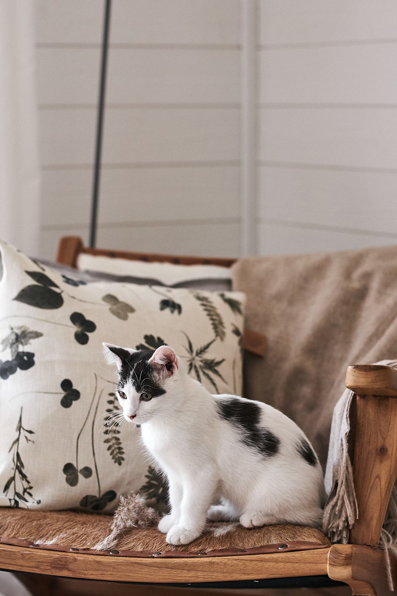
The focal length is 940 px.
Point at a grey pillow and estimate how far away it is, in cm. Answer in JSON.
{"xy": [107, 276], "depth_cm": 152.8}
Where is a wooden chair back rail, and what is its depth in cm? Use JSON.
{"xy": [78, 248], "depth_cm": 161.8}
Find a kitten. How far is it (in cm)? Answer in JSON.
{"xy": [216, 449], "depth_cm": 113.9}
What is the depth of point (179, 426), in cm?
112.7
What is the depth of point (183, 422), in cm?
112.8
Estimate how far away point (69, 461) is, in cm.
124.4
